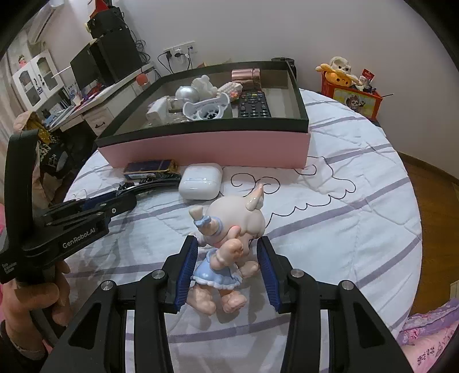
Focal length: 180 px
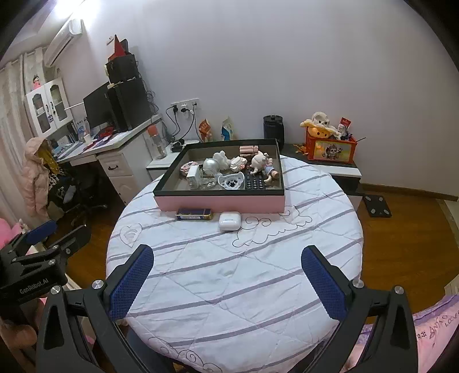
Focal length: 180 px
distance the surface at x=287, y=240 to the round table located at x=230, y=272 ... 116mm
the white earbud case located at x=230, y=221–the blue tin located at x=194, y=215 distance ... 80mm
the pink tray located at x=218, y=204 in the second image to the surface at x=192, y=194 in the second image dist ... 57mm
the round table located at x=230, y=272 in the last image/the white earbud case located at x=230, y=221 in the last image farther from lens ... The white earbud case
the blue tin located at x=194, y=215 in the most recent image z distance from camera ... 365mm
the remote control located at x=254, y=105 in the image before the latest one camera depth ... 226mm
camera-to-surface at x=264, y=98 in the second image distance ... 1061mm
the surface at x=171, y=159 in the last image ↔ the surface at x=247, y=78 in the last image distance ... 782mm
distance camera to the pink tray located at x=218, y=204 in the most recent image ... 359mm
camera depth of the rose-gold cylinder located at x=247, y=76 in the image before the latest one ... 261mm
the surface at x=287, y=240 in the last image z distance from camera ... 293mm
